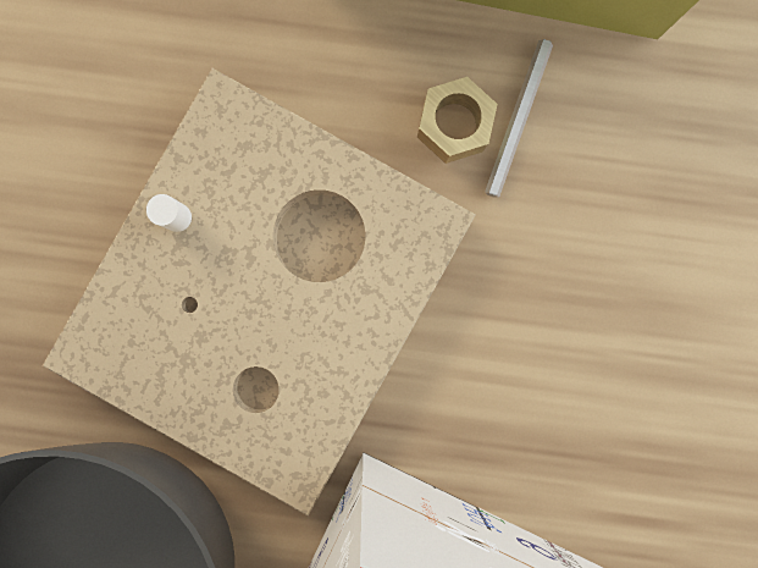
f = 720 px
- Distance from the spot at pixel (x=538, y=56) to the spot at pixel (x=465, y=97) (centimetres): 3.3
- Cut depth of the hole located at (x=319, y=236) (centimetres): 1.2
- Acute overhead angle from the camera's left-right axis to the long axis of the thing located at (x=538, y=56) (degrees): 70
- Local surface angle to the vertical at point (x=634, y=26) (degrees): 0
